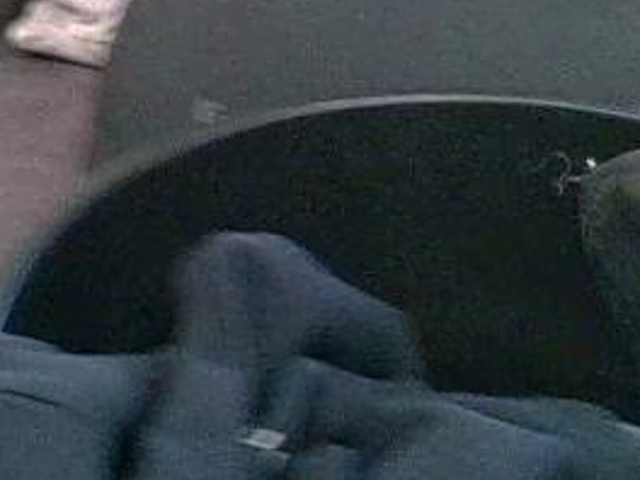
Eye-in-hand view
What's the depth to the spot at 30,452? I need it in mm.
196 mm
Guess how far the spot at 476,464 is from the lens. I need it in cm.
24.2 cm
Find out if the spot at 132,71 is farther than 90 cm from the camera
no
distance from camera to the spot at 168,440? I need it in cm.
21.7 cm
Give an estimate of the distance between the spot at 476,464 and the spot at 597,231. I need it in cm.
14.6 cm
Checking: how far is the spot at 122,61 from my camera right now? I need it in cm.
51.8 cm
